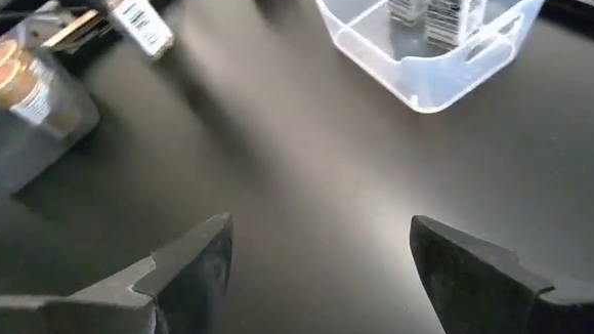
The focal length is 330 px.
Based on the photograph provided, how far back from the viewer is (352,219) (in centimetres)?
30.2

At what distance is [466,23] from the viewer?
1.049 ft

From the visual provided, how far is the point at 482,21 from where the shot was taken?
0.35m

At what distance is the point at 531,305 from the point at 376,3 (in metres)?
0.43

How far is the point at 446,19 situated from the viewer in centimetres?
32.2

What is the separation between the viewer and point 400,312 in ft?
0.83

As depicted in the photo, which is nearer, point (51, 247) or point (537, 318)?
point (537, 318)

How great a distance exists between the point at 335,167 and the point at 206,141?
173 millimetres

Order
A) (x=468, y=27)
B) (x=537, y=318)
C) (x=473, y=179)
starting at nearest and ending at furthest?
(x=537, y=318) < (x=473, y=179) < (x=468, y=27)

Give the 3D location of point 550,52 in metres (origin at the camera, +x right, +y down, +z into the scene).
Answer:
(0.247, -0.112, 0.327)

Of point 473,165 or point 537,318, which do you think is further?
point 473,165

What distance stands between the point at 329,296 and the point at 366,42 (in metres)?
0.24

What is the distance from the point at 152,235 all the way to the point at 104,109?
27.4 cm

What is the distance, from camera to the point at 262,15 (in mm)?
518

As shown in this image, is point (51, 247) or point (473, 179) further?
point (51, 247)

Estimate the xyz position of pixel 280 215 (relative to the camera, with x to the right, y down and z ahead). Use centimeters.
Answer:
(-1.7, 4.8, 32.6)

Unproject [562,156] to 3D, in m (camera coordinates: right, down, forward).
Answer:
(0.219, -0.009, 0.275)

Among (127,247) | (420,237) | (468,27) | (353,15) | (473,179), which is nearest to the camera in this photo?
(420,237)

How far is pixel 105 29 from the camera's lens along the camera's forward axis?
2.070ft

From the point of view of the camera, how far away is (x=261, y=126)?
1.298 ft

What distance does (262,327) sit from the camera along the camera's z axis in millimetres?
277

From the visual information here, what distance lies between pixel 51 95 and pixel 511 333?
21.64 inches

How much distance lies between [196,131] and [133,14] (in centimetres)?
15.3
